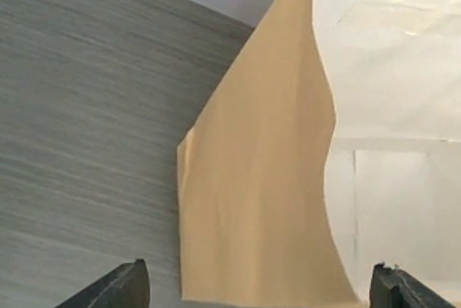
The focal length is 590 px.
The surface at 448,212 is 0.018m above the tabletop.
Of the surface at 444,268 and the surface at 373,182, the surface at 373,182 is lower.
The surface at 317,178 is 0.259m above the tabletop.
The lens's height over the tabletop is 0.420m.
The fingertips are 0.277m off the tabletop.
